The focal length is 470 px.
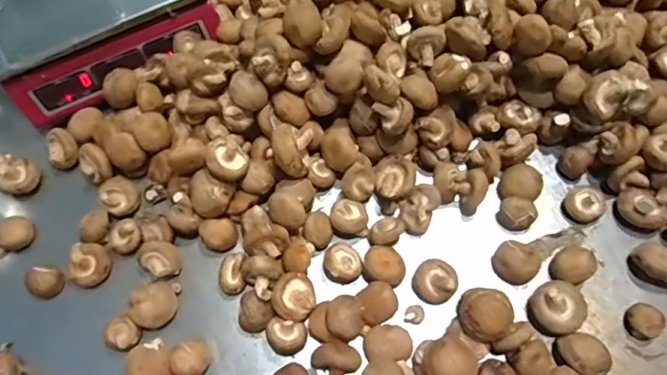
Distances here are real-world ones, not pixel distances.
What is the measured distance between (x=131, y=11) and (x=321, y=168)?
1.043ft

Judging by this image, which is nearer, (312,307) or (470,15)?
(312,307)

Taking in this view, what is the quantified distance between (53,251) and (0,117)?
240 millimetres

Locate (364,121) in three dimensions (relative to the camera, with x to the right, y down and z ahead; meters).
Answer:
(0.039, -0.084, 0.594)

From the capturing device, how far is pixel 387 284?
52.6 centimetres

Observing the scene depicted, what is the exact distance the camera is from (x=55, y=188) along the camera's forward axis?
643mm

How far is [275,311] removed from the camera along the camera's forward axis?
1.699 feet

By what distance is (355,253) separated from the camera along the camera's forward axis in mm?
569

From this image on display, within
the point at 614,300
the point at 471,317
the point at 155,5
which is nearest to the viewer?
the point at 471,317

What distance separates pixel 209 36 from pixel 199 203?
25.4 cm

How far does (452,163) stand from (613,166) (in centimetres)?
19.4

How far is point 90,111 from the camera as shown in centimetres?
64.3

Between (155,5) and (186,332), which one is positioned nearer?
(186,332)

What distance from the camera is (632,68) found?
0.574 meters

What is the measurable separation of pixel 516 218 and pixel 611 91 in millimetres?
181

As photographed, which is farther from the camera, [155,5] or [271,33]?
[155,5]

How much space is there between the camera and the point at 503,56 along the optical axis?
565 mm

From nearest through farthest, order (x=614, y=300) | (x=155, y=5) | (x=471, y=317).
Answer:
(x=471, y=317)
(x=614, y=300)
(x=155, y=5)

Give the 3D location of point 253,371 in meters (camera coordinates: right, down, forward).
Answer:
(-0.090, 0.206, 0.526)

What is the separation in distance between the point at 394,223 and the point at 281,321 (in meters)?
0.174

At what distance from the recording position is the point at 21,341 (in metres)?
0.573

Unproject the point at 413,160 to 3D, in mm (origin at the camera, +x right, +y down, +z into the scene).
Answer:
(105, -36, 612)

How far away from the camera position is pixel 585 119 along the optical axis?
57.3 cm
